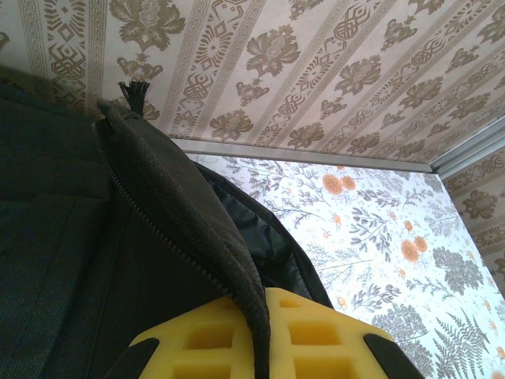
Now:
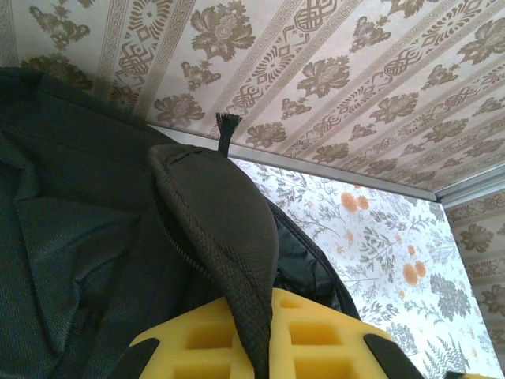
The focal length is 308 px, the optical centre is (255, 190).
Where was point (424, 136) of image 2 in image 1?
[400, 103]
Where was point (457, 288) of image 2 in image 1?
[465, 259]
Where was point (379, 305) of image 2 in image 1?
[377, 288]
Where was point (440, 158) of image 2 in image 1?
[425, 125]
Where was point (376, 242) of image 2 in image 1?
[368, 221]
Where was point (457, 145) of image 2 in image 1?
[438, 108]
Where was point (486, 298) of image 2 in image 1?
[500, 266]
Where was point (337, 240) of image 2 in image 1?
[322, 225]
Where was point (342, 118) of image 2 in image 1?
[306, 95]
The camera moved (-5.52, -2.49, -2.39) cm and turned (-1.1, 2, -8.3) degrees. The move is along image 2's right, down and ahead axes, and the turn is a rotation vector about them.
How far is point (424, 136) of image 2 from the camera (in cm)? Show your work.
In image 1: (400, 103)
Lens distortion: small
With the camera's turn undone = (400, 103) rotated by (1.1, -2, 8.3) degrees = (399, 119)
Disparity in x = 399 − 424 = -25 px
Pixels from centre = 399 − 255 = 144 px
Depth = (focal length × move right − pixels from centre × move ahead) ÷ disparity = (308 × (-5.52) − 144 × (-2.39)) ÷ (-25) = (-1700.16 − (-344.16)) ÷ (-25) = -1356 ÷ (-25) = 54.2 cm
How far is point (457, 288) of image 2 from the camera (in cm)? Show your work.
In image 1: (465, 259)
Lens distortion: small
With the camera's turn undone = (465, 259) rotated by (1.1, -2, 8.3) degrees = (437, 279)
Disparity in x = 437 − 457 = -20 px
Pixels from centre = 437 − 255 = 182 px
Depth = (focal length × move right − pixels from centre × move ahead) ÷ disparity = (308 × (-5.52) − 182 × (-2.39)) ÷ (-20) = (-1700.16 − (-434.98)) ÷ (-20) = -1265.18 ÷ (-20) = 63.3 cm
